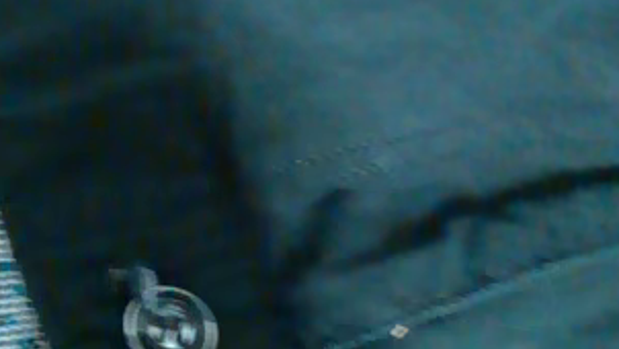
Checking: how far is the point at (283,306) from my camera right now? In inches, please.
5.1in
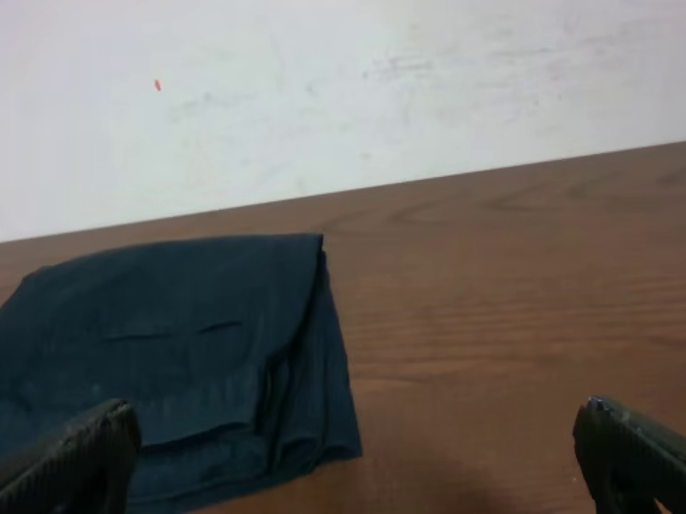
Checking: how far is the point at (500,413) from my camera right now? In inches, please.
11.1in
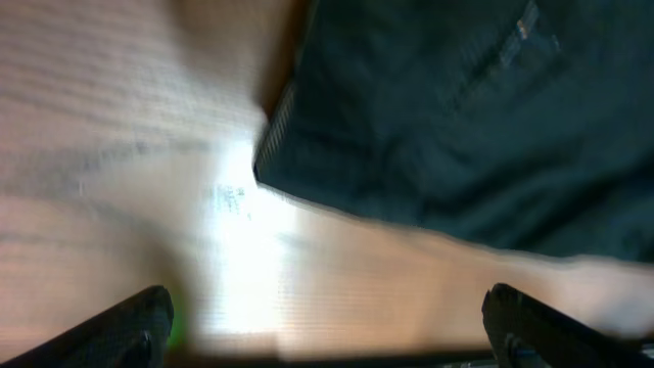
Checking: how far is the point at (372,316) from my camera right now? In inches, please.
11.6in
